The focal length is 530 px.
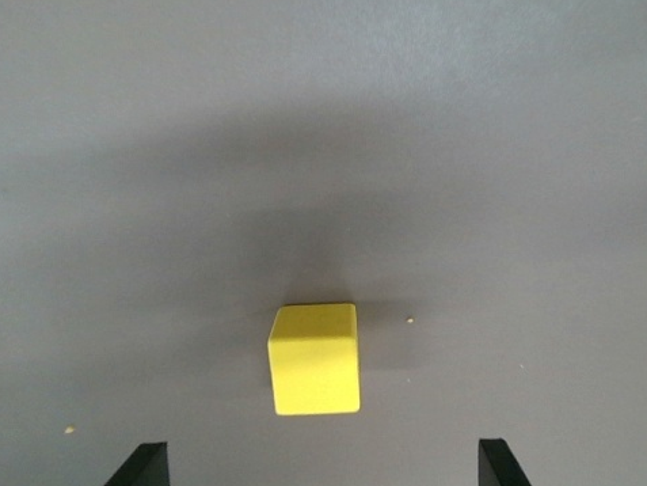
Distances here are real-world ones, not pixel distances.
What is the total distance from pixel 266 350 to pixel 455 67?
0.211 m

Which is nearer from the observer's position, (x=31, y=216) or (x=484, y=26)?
(x=484, y=26)

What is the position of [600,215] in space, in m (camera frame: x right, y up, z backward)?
(0.168, 0.017, -0.309)

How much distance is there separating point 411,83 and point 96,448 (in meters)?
0.329

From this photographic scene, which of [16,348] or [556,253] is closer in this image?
[556,253]

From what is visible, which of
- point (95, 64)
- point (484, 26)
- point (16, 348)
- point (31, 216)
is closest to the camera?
point (484, 26)

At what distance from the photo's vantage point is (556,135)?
0.976 ft

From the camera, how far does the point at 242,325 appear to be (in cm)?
34.6

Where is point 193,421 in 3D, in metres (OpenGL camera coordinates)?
(-0.091, -0.125, -0.369)

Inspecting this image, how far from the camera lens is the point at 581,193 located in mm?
306

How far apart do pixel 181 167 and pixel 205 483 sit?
0.230 metres

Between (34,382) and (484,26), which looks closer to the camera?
(484,26)

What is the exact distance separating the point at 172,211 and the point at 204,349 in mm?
95

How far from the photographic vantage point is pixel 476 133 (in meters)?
0.301

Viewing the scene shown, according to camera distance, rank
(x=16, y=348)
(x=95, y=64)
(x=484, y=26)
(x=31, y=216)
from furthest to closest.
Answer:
(x=16, y=348) > (x=31, y=216) > (x=95, y=64) > (x=484, y=26)

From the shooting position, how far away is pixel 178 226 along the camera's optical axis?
0.329 m

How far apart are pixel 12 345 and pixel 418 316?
0.271 m

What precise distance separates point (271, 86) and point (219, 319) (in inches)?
5.92

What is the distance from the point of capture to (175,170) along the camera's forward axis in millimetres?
319

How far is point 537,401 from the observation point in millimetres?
347

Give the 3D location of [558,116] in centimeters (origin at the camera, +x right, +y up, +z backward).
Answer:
(13.5, 7.3, -29.4)

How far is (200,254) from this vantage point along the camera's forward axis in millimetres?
334

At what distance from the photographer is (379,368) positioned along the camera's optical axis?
348mm
